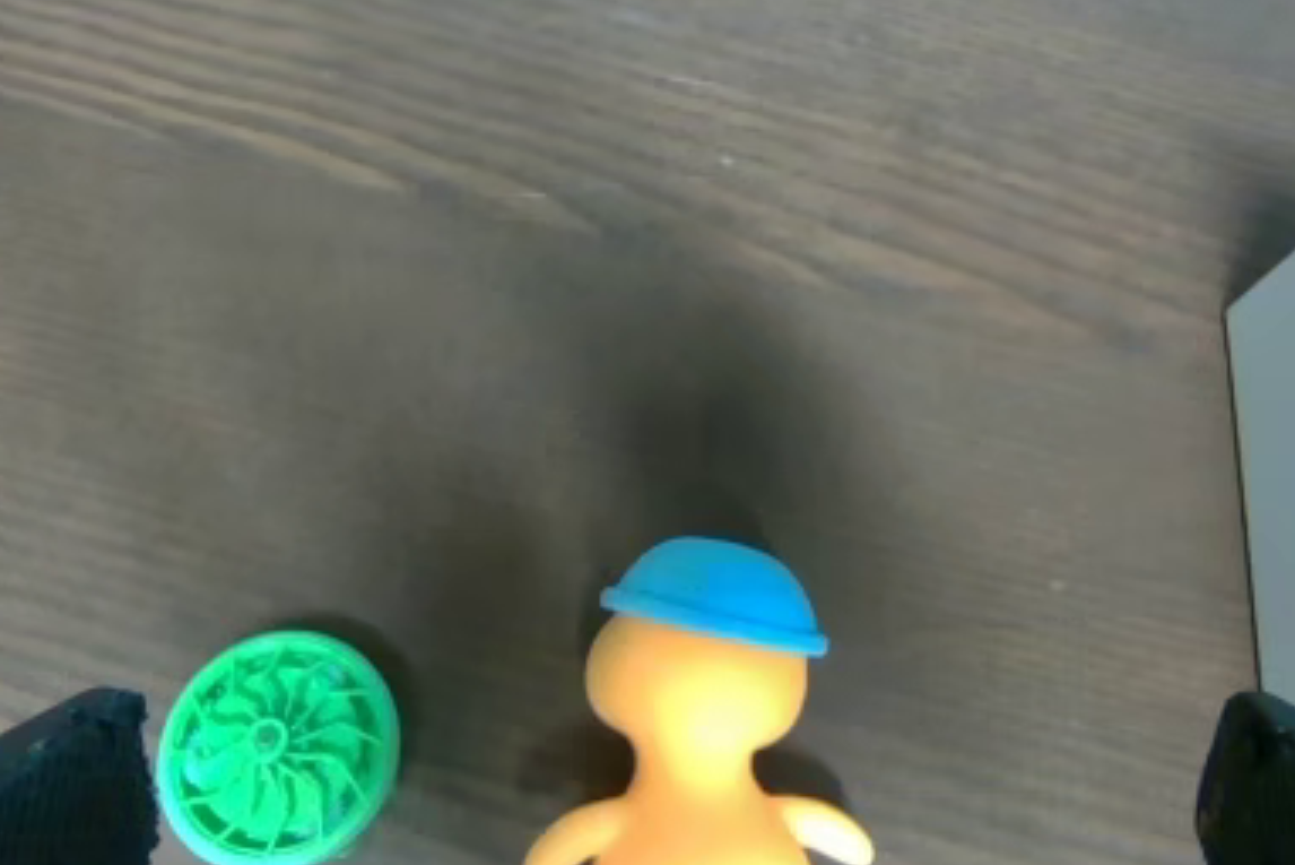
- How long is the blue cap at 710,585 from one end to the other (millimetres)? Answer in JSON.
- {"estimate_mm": 43}
